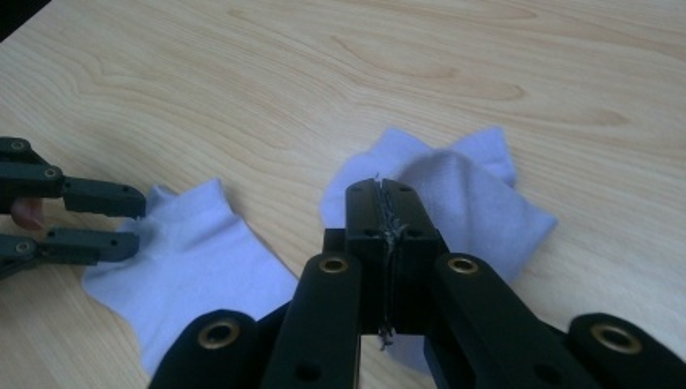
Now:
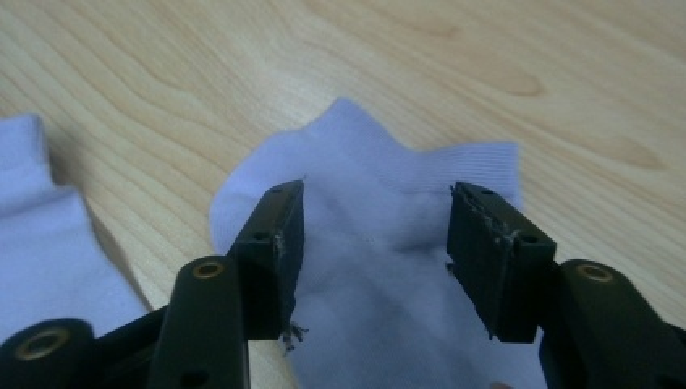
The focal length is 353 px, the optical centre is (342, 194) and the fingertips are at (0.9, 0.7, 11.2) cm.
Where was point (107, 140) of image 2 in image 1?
[251, 187]
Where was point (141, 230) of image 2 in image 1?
[280, 233]
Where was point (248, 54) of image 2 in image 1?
[323, 119]
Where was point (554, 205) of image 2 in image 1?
[547, 164]
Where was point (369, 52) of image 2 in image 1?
[399, 99]
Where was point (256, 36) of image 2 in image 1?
[326, 108]
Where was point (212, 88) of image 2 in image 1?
[306, 144]
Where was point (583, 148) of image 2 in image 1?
[562, 122]
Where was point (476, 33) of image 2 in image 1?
[469, 69]
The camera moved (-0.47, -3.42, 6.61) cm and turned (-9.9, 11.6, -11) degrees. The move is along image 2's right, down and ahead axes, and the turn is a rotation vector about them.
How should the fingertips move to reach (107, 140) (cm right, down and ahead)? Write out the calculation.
In image 1: (251, 187)
Lens distortion: small
With the camera's turn undone = (251, 187) rotated by (9.9, -11.6, 11) degrees = (176, 96)
Shift in x = 176 − 107 = 69 px
Pixels from centre = 176 − 342 = -166 px
Depth = (focal length × move right − pixels from centre × move ahead) / shift = (353 × (-0.47) − (-166) × 6.61) / 69 = (-165.91 − (-1097.26)) / 69 = 931.35 / 69 = 13.5 cm
Right of the camera = (x − centre x) × depth / focal length = (107 − 342) × 13.5 / 353 = -9.0 cm
Down from the camera = (y − centre y) × depth / focal length = (140 − 194) × 13.5 / 353 = -2.1 cm
From the fingertips = (right, down, depth) − fingertips = (-9.0, -2.1, 13.5) − (0.9, 0.7, 11.2) = (-9.9, -2.8, 2.3) cm
Between the fingers? no
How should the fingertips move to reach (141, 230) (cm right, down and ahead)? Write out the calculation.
In image 1: (280, 233)
Lens distortion: small
With the camera's turn undone = (280, 233) rotated by (9.9, -11.6, 11) degrees = (202, 152)
Shift in y = 152 − 230 = -78 px
Pixels from centre = 152 − 194 = -42 px
Depth = (focal length × move down − pixels from centre × move ahead) / shift = (353 × (-3.42) − (-42) × 6.61) / (-78) = (-1207.26 − (-277.62)) / (-78) = -929.64 / (-78) = 11.9 cm
Right of the camera = (x − centre x) × depth / focal length = (141 − 342) × 11.9 / 353 = -6.8 cm
Down from the camera = (y − centre y) × depth / focal length = (230 − 194) × 11.9 / 353 = 1.2 cm
From the fingertips = (right, down, depth) − fingertips = (-6.8, 1.2, 11.9) − (0.9, 0.7, 11.2) = (-7.7, 0.5, 0.7) cm
Between the fingers? no
